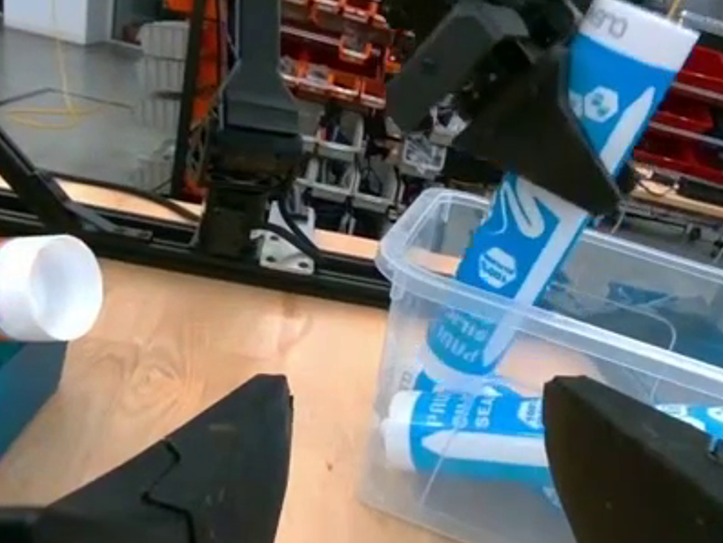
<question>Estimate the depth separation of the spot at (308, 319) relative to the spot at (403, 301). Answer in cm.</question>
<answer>24.5 cm.</answer>
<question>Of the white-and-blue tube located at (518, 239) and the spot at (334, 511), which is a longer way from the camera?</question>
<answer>The spot at (334, 511).</answer>
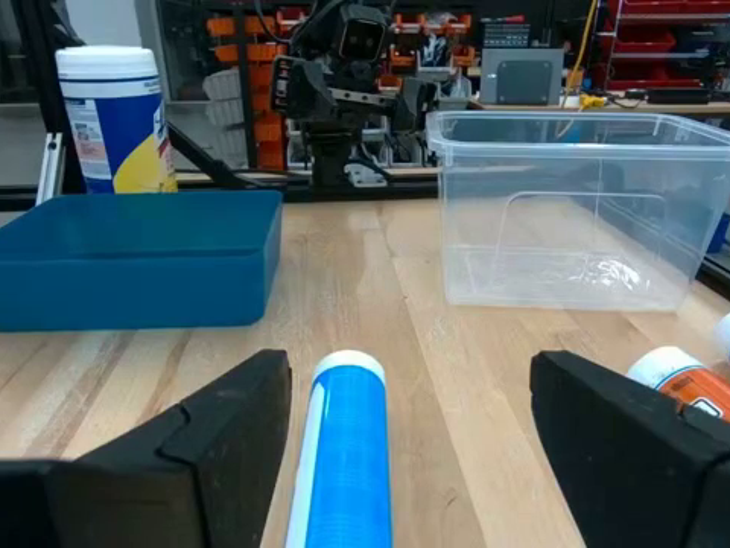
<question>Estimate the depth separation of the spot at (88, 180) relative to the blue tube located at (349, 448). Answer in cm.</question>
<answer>36.4 cm.</answer>
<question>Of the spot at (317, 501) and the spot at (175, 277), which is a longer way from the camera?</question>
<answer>The spot at (175, 277).</answer>
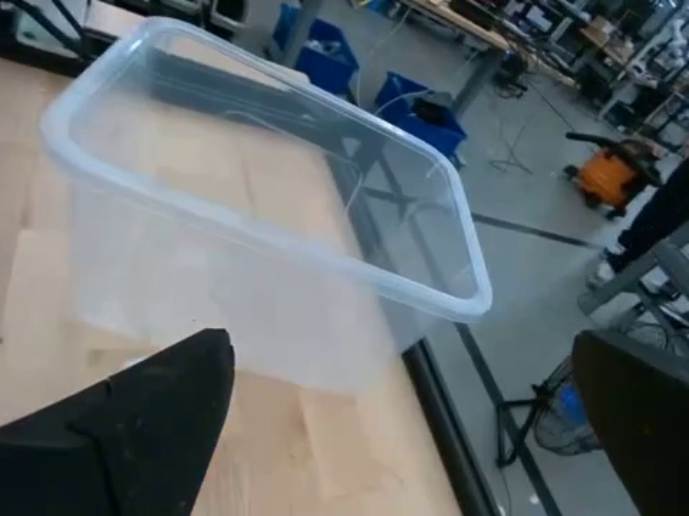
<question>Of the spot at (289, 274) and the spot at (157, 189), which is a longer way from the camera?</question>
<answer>The spot at (289, 274).</answer>
